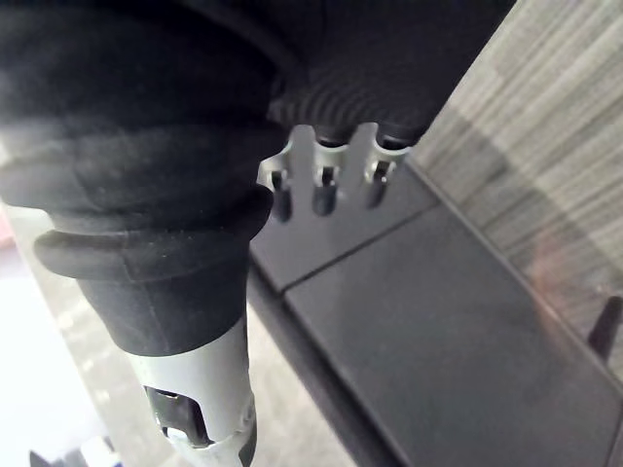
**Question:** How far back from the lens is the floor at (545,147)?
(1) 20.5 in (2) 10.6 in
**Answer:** (1)

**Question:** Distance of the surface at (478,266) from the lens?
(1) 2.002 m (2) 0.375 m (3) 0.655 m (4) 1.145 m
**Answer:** (2)

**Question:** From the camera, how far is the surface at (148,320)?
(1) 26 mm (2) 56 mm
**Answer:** (2)

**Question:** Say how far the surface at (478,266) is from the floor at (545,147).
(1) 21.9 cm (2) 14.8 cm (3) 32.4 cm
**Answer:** (3)

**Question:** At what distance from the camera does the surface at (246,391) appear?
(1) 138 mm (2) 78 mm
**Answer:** (2)

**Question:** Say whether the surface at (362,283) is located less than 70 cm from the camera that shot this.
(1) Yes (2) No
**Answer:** (1)

